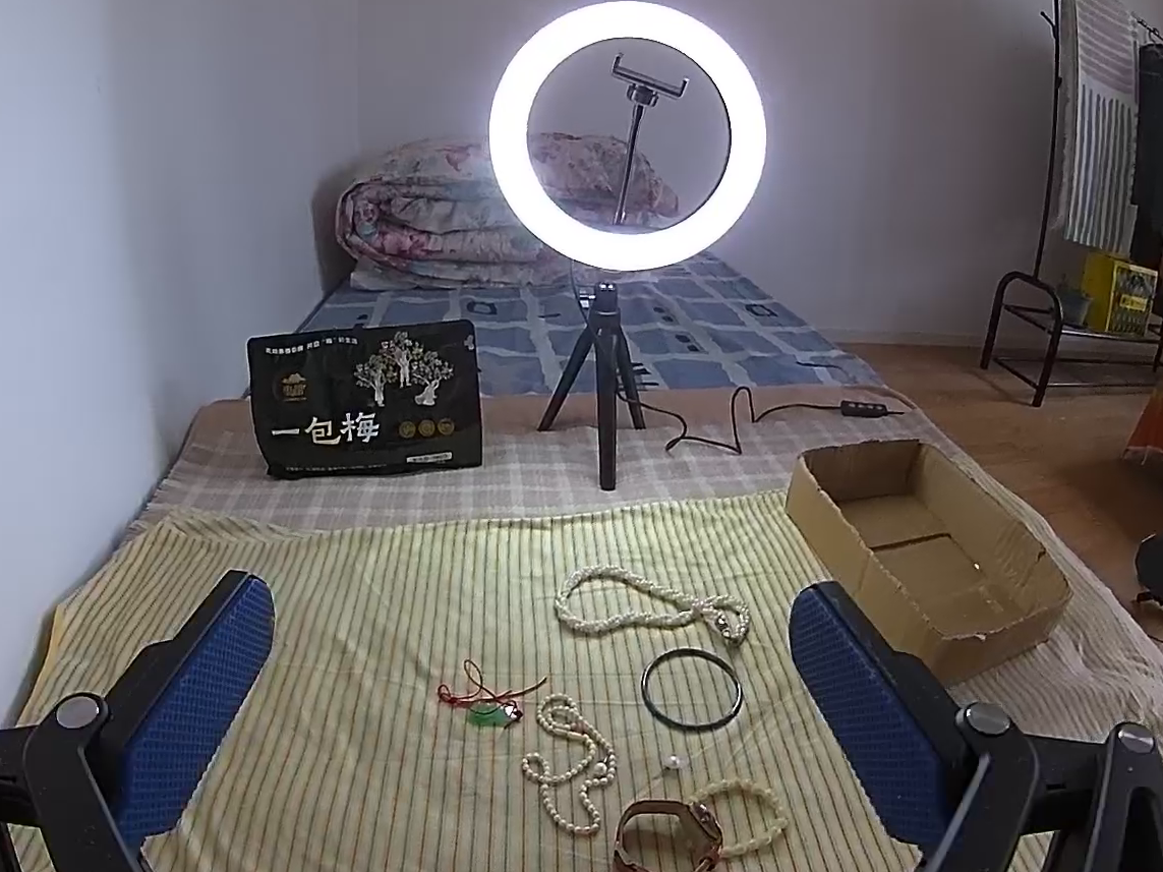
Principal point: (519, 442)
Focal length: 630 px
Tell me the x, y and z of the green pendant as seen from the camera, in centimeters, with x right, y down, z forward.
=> (-2.3, 19.7, 36.6)
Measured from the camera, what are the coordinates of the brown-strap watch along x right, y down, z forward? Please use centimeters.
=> (7.8, 24.6, 27.7)
